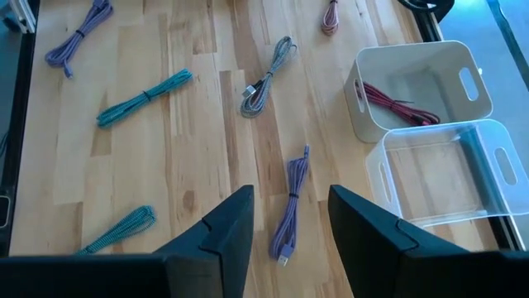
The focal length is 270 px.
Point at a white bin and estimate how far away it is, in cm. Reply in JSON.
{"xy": [412, 70], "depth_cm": 48.6}
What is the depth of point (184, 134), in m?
0.442
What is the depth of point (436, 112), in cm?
47.6
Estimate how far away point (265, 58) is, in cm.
49.5
